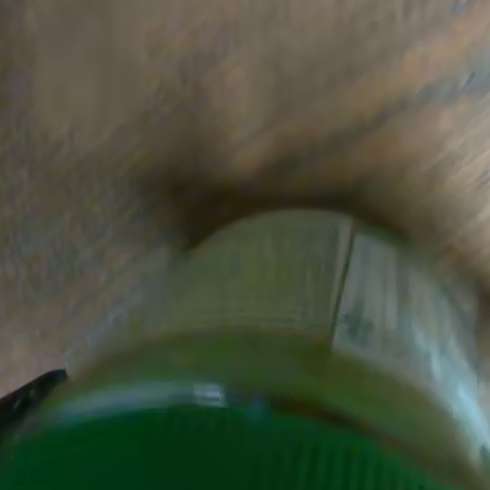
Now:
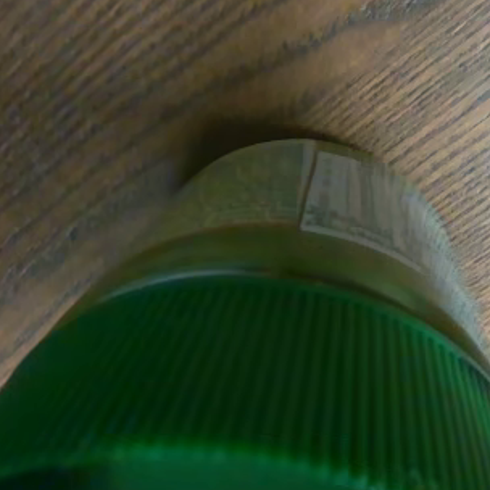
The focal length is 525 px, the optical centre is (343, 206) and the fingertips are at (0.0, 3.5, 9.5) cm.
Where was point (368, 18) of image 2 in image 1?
[422, 101]
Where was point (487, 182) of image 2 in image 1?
out of view
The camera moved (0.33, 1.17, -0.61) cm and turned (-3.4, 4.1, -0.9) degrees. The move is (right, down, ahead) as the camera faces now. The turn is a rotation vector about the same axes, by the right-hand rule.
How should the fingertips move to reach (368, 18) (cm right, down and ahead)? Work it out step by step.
Match in image 1: (422, 101)
Lens distortion: small
Without the rotation = (422, 101) rotated by (3.4, -4.1, 0.9) degrees = (387, 70)
Shift in y = 70 − 18 = 52 px
Pixels from centre = 70 − 206 = -136 px
Depth = (focal length × move down − pixels from centre × move ahead) / shift = (525 × 1.17 − (-136) × (-0.61)) / 52 = (614.25 − 82.96) / 52 = 531.29 / 52 = 10.2 cm
Right of the camera = (x − centre x) × depth / focal length = (368 − 343) × 10.2 / 525 = 0.5 cm
Down from the camera = (y − centre y) × depth / focal length = (18 − 206) × 10.2 / 525 = -3.7 cm
From the fingertips = (right, down, depth) − fingertips = (0.5, -3.7, 10.2) − (0.0, 3.5, 9.5) = (0.5, -7.2, 0.7) cm
Between the fingers? no
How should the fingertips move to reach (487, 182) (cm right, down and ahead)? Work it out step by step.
Match in image 1: out of view, so can't triangulate
Depth by eye ≈ 11.5 cm
Right of the camera = (x − centre x) × depth / focal length = (487 − 343) × 11.5 / 525 = 3.2 cm
Down from the camera = (y − centre y) × depth / focal length = (182 − 206) × 11.5 / 525 = -0.5 cm
From the fingertips = (right, down, depth) − fingertips = (3.2, -0.5, 11.5) − (0.0, 3.5, 9.5) = (3.2, -4.0, 2.0) cm
Between the fingers? no
